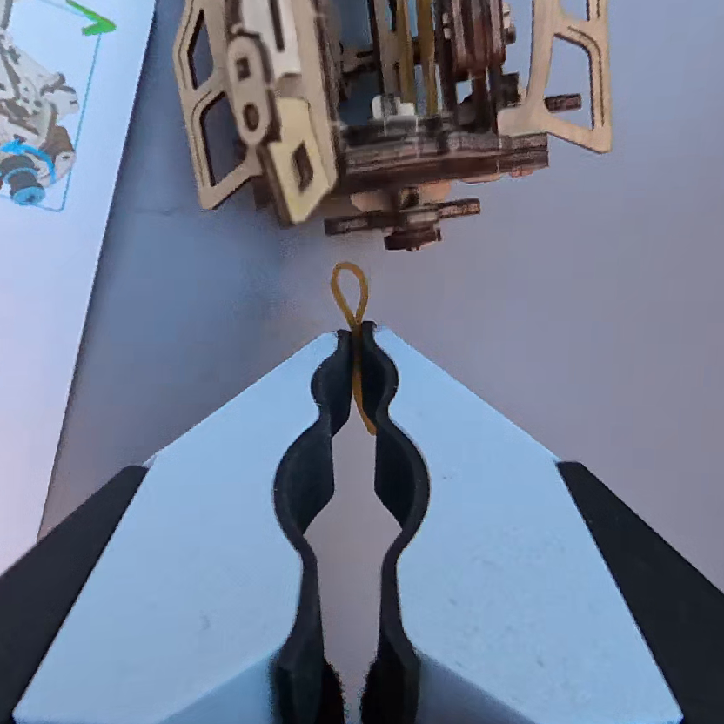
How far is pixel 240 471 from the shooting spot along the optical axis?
95mm

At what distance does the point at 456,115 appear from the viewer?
0.424ft

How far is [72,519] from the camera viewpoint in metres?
0.087

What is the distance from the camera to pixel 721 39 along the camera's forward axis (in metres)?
0.214

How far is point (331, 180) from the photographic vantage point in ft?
0.349
